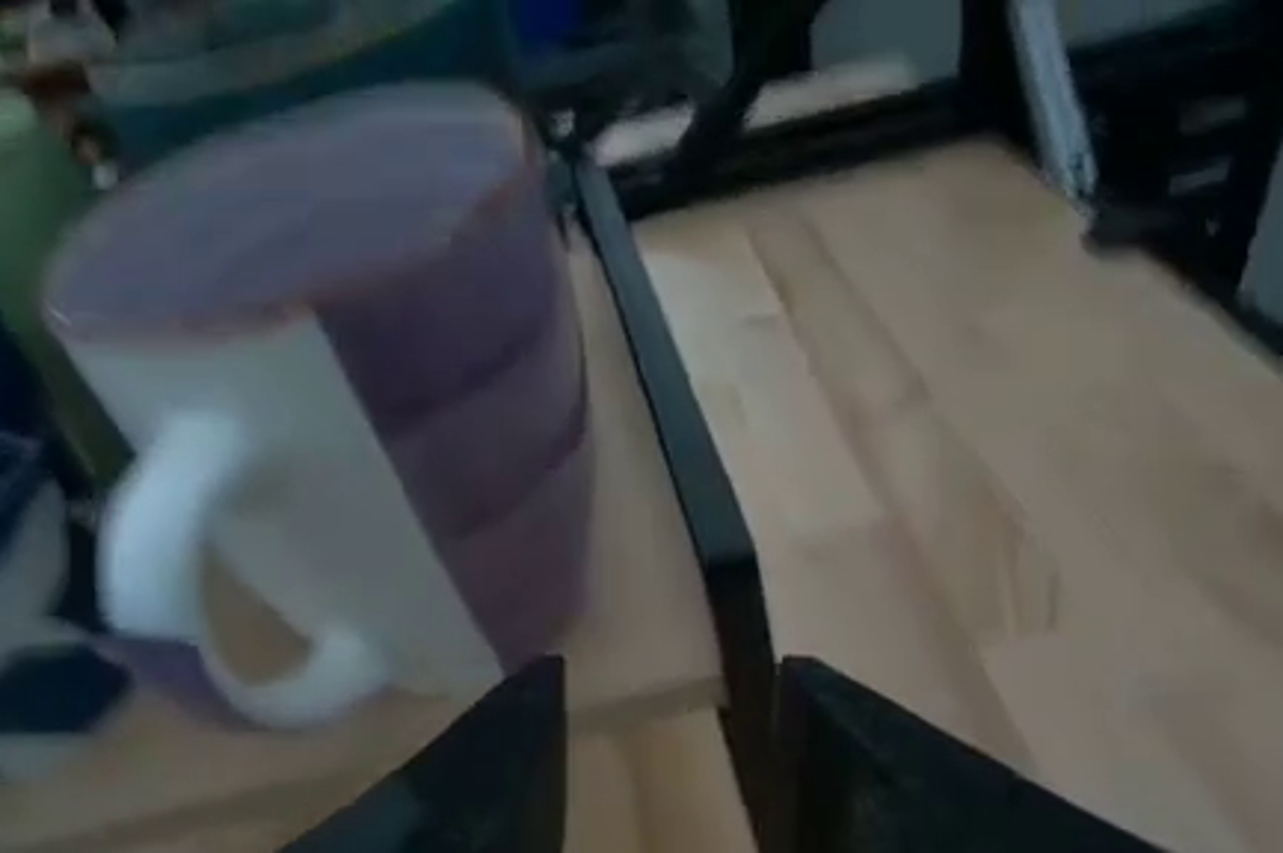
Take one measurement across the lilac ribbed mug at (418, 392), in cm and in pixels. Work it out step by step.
Physical span ≈ 7.5 cm
Opposite edges: (133, 446), (579, 363)
Span in pixels = sqrt((579 - 133)^2 + (446 - 363)^2) = 454 px
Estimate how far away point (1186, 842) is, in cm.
30.0
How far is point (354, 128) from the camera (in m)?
0.17
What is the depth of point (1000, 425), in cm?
45.7
